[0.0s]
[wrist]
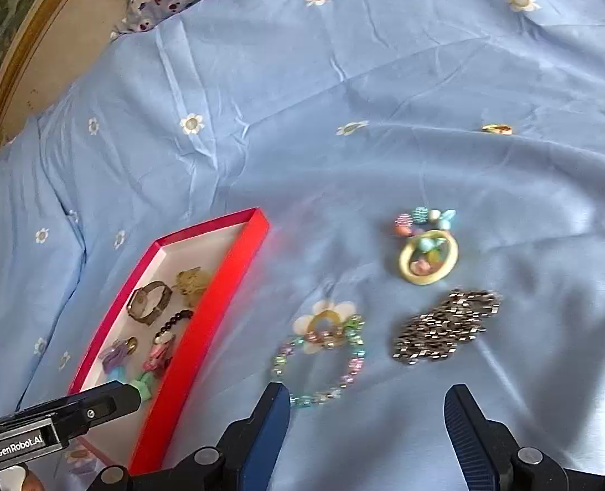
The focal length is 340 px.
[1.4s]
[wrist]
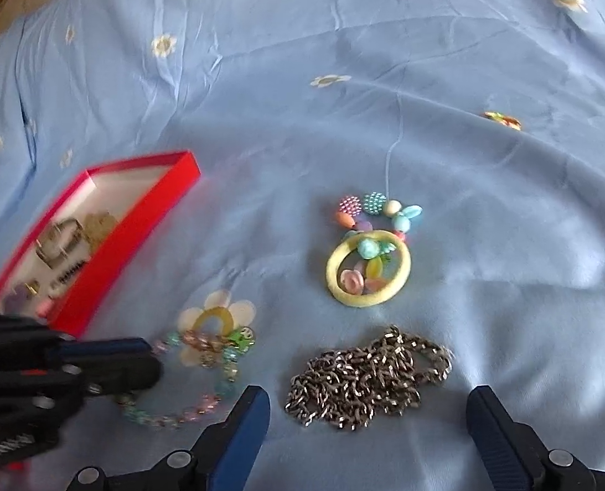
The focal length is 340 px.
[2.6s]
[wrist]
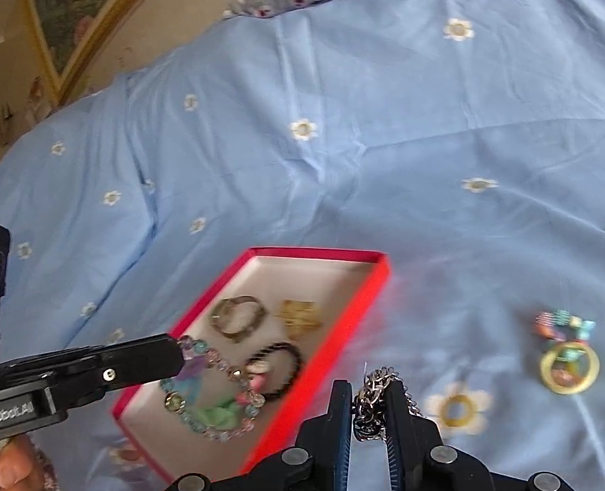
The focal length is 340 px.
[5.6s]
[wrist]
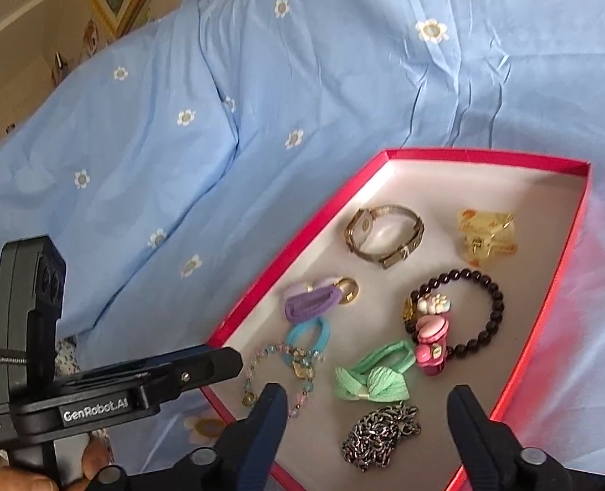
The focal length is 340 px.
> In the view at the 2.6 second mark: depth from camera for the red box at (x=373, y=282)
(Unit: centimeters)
31.7 cm.
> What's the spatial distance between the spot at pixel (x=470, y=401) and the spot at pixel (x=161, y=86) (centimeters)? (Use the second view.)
59.9 cm.
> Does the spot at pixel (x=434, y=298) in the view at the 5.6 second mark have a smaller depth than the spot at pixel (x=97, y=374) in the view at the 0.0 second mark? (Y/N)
Y.
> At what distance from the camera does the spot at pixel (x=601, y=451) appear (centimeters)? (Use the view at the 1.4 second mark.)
6.2 cm.
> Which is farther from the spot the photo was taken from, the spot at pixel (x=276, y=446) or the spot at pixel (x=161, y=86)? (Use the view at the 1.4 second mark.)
The spot at pixel (x=161, y=86).
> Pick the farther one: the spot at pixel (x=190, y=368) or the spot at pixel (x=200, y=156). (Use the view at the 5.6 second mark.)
The spot at pixel (x=200, y=156).
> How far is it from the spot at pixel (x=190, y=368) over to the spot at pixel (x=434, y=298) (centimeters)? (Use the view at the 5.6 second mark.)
14.9 cm.
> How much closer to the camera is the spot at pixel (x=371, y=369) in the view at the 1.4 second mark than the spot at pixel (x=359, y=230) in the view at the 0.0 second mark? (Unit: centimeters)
15.6 cm.
